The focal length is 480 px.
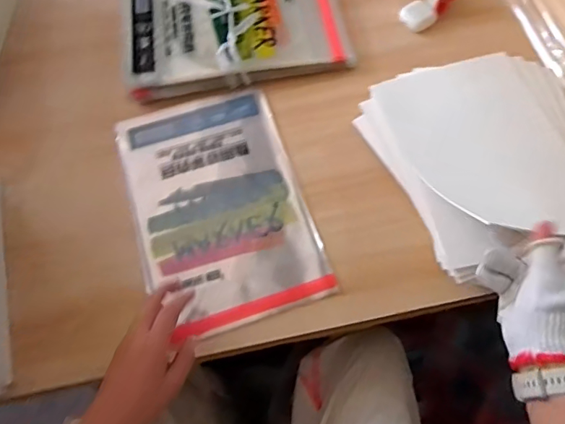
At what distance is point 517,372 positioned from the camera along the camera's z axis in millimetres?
442

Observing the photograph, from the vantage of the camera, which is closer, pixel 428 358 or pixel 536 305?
pixel 536 305

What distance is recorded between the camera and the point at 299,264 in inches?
23.12

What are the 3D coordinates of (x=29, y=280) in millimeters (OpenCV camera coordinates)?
(-314, 84, 613)

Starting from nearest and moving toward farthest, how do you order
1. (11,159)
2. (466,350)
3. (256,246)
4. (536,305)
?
(536,305), (256,246), (11,159), (466,350)

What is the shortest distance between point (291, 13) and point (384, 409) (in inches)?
22.61

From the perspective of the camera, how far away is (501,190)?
1.893ft

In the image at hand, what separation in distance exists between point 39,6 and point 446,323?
3.064ft

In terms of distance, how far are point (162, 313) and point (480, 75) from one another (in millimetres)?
482

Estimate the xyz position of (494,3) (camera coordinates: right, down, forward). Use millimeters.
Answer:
(332, -325, 729)

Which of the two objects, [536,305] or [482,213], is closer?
[536,305]

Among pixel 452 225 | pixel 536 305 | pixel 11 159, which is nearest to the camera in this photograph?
pixel 536 305

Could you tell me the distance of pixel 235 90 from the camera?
69.2 cm

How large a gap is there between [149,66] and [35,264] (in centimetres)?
31.0

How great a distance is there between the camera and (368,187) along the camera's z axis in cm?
61.8

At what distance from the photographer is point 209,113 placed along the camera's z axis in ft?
2.248

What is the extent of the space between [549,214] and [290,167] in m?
0.318

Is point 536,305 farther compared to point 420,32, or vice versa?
point 420,32

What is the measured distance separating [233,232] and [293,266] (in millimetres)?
89

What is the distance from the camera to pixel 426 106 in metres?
0.611

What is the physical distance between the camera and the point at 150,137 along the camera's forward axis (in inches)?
26.60

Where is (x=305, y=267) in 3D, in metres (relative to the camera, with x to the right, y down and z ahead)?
(0.028, 0.066, 0.588)

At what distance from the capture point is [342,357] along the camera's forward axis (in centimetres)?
66.6
